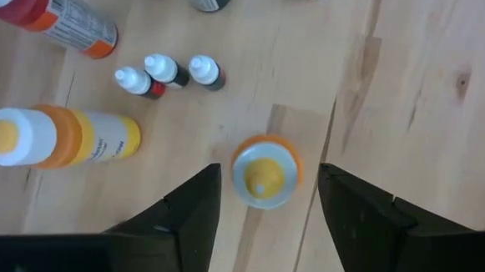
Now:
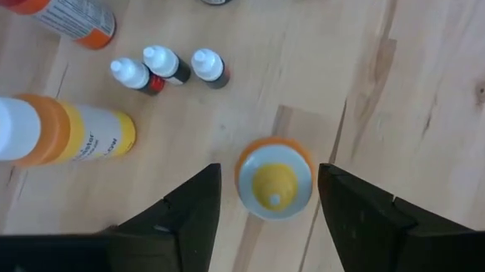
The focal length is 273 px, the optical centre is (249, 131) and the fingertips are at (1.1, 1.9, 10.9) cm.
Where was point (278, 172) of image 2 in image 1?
[265, 165]
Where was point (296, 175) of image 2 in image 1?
[282, 167]
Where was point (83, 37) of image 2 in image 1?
[87, 48]
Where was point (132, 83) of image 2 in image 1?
[135, 89]
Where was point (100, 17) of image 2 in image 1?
[103, 29]
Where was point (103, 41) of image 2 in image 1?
[107, 50]
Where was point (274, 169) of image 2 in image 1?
[261, 163]
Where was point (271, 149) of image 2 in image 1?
[261, 146]
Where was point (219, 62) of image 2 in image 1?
[215, 66]
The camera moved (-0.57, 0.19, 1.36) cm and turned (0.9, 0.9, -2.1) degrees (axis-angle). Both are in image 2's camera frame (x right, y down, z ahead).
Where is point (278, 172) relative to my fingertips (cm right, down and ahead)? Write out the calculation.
In image 1: (265, 165)
Lens distortion: small
With the camera's turn undone = (265, 165) rotated by (-0.9, -0.9, 2.1) degrees = (259, 170)
Parallax in x = 259 − 278 = -19 px
Pixels from centre = 259 − 249 = 10 px
Depth = (focal length × move right − pixels from centre × move ahead) ÷ parallax = (273 × (-0.57) − 10 × 1.36) ÷ (-19) = (-155.61 − 13.6) ÷ (-19) = -169.21 ÷ (-19) = 8.9 cm
Right of the camera = (x − centre x) × depth ÷ focal length = (278 − 249) × 8.9 ÷ 273 = 0.9 cm
Down from the camera = (y − centre y) × depth ÷ focal length = (172 − 131) × 8.9 ÷ 273 = 1.3 cm
From the fingertips = (right, down, depth) − fingertips = (0.9, 1.3, 8.9) − (1.1, 1.9, 10.9) = (-0.2, -0.6, -2.0) cm
Is that point where the fingertips would close? maybe
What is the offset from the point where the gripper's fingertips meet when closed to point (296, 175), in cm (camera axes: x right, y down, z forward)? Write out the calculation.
In image 1: (282, 167)
Lens distortion: small
With the camera's turn undone = (282, 167) rotated by (-0.9, -0.9, 2.1) degrees = (276, 172)
Parallax in x = 276 − 296 = -20 px
Pixels from centre = 276 − 249 = 27 px
Depth = (focal length × move right − pixels from centre × move ahead) ÷ parallax = (273 × (-0.57) − 27 × 1.36) ÷ (-20) = (-155.61 − 36.72) ÷ (-20) = -192.33 ÷ (-20) = 9.6 cm
Right of the camera = (x − centre x) × depth ÷ focal length = (296 − 249) × 9.6 ÷ 273 = 1.7 cm
Down from the camera = (y − centre y) × depth ÷ focal length = (175 − 131) × 9.6 ÷ 273 = 1.5 cm
From the fingertips = (right, down, depth) − fingertips = (1.7, 1.5, 9.6) − (1.1, 1.9, 10.9) = (0.6, -0.4, -1.3) cm
Is that point where the fingertips would close? yes
